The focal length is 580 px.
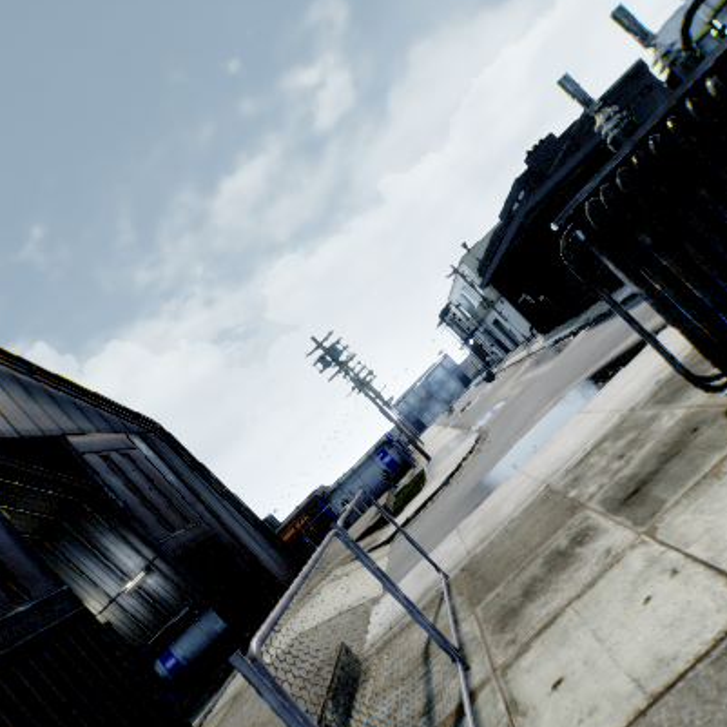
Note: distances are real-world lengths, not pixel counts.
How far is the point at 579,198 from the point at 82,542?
31.2 m

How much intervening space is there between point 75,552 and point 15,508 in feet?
13.3

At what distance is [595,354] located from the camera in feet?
62.4

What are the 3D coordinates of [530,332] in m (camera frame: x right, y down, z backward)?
(14.73, -2.51, -51.53)

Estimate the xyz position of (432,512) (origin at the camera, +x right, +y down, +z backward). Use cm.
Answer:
(225, 492, -1866)

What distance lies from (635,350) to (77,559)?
28.8 meters

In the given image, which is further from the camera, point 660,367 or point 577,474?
point 660,367

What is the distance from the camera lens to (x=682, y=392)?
8.43 metres

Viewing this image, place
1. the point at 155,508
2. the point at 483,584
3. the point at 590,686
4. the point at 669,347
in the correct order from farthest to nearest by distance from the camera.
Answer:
the point at 155,508, the point at 669,347, the point at 483,584, the point at 590,686

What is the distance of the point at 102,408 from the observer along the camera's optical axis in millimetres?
26506

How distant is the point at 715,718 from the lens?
10.6ft

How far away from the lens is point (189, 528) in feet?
77.3

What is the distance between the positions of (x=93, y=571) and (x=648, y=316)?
1138 inches

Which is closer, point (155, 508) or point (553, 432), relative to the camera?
point (553, 432)

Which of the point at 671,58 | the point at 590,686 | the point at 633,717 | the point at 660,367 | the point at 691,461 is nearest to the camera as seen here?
the point at 633,717

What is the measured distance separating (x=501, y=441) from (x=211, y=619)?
1694 cm

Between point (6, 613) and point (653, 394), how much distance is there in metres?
14.3

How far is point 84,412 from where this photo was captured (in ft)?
81.6

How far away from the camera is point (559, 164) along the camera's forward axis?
32.5 metres

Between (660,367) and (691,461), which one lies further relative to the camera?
(660,367)

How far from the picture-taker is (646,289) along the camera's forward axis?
260 inches

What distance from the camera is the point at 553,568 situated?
6.79m

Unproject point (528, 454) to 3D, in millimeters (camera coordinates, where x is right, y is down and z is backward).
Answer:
(4105, 2311, -14329)
